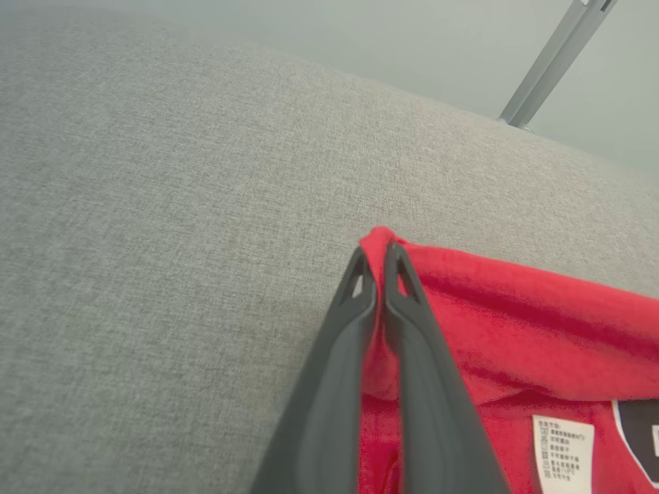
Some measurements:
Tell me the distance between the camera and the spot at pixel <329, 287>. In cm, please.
15.7
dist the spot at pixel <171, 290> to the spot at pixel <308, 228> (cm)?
6.8
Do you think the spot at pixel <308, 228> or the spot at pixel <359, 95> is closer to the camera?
spot at pixel <308, 228>
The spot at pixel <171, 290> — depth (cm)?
14.4
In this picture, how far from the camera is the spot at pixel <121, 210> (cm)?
16.3
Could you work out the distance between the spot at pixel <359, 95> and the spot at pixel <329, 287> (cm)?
19.8
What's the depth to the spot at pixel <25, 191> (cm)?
16.1
